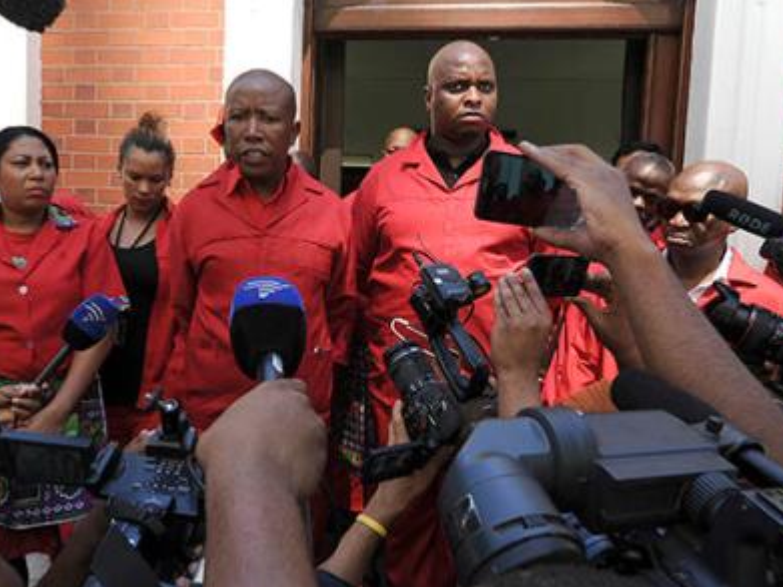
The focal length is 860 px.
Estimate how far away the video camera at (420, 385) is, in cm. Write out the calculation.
Edges: (433, 260), (389, 480)
Actual size ≈ 34.0 cm
Apparent size = √((433 - 389)² + (480 - 260)²) = 224 px
Distance from the camera = focal length × actual size / apparent size = 860 × 34.0 / 224 = 130.5 cm
